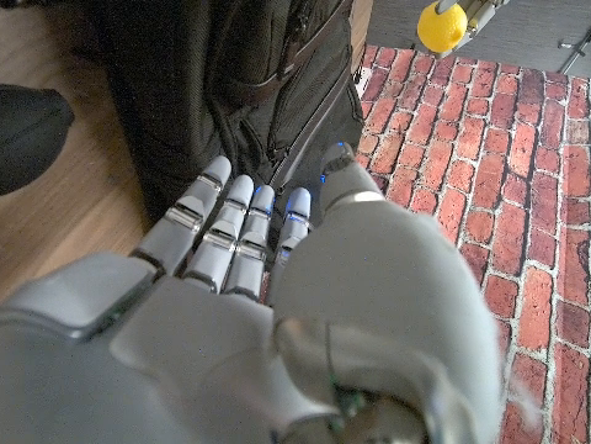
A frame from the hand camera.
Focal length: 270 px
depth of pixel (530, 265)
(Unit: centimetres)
It's 70.7 cm away.

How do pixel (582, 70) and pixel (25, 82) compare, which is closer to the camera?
Should be pixel (25, 82).

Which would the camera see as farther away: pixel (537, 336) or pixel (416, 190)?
The more distant is pixel (416, 190).

